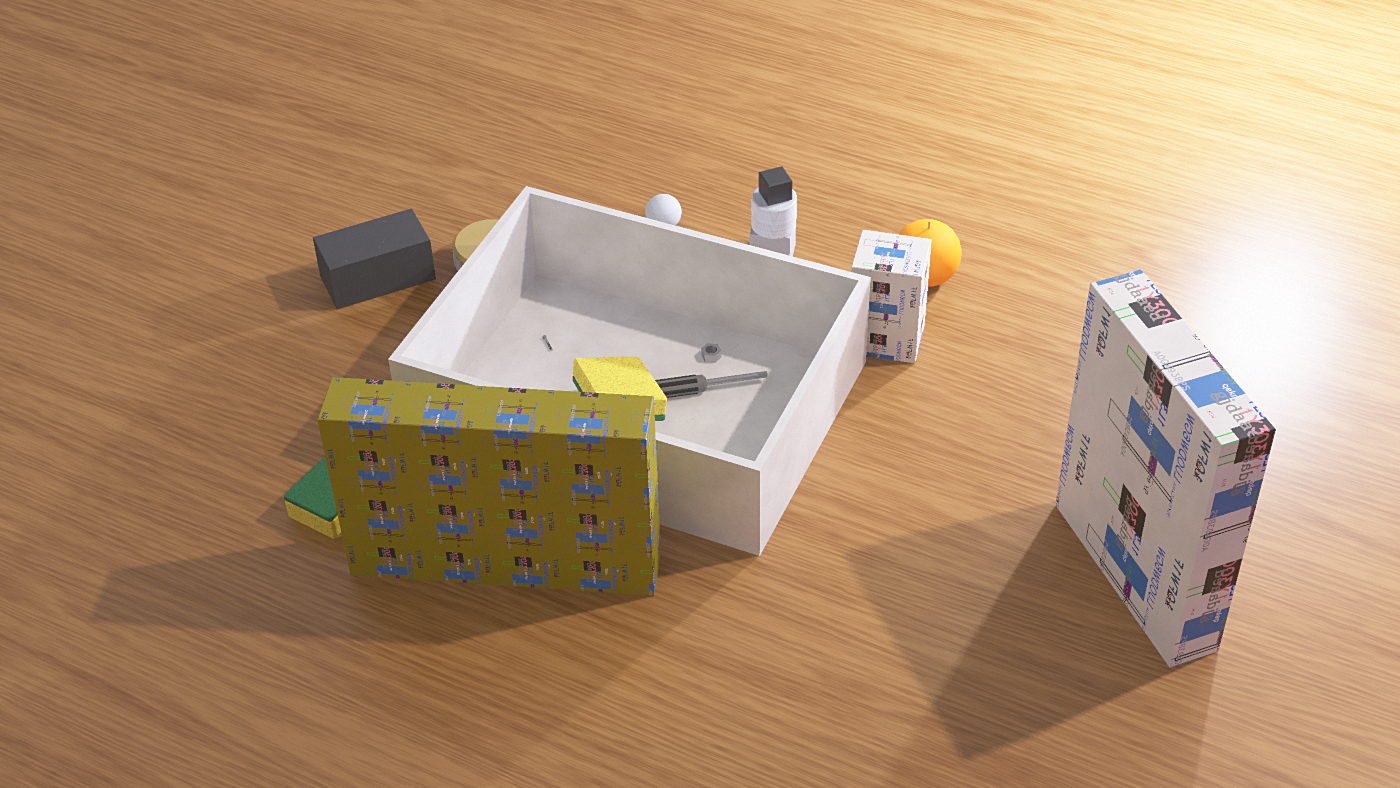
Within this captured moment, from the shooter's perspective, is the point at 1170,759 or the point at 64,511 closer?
the point at 1170,759

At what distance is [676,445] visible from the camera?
1889 millimetres

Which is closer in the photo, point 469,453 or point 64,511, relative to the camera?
point 469,453

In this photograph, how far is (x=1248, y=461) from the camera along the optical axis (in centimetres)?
166.5

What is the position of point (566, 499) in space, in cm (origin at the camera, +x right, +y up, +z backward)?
(-12.3, -9.7, -182.9)

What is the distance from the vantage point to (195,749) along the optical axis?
5.880 feet

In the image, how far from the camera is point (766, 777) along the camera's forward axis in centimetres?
176.0

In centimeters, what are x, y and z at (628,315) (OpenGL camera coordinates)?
(-7.9, 8.7, -219.9)

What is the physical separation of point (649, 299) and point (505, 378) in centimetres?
19.0

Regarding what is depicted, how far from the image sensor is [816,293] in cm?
209.3

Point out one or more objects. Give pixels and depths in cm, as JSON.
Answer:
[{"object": "box", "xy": [1160, 465], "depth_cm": 174.8}]

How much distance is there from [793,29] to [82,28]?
93.8 centimetres

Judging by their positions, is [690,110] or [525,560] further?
[690,110]

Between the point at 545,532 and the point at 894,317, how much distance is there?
472mm

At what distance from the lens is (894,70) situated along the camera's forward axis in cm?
253.1

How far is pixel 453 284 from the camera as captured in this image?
2.063 metres

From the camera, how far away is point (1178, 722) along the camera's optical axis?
179.5cm

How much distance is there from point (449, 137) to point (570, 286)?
328 mm
